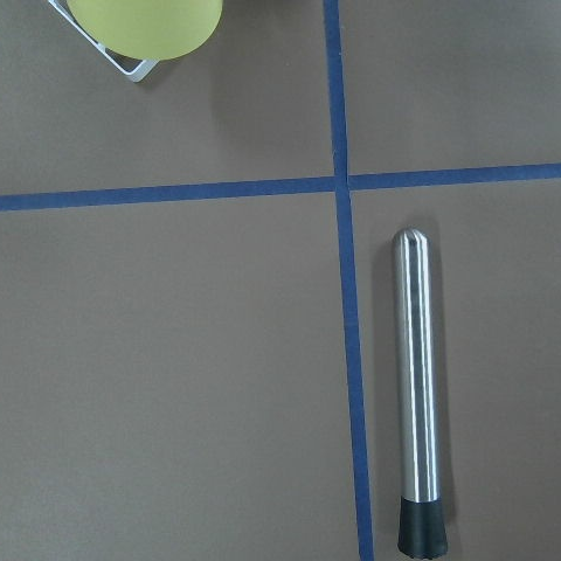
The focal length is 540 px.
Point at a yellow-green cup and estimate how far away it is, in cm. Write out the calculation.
Location: (158, 29)
Opposite edges: (84, 29), (214, 29)
Size in pixels = 214 - 84 = 130 px
True size: about 6.2 cm
Distance from the camera = focal length * true size / size in pixels = 540 * 6.2 / 130 = 25.8 cm
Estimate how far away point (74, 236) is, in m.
0.35
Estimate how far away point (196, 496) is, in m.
0.36
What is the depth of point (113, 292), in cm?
35.4
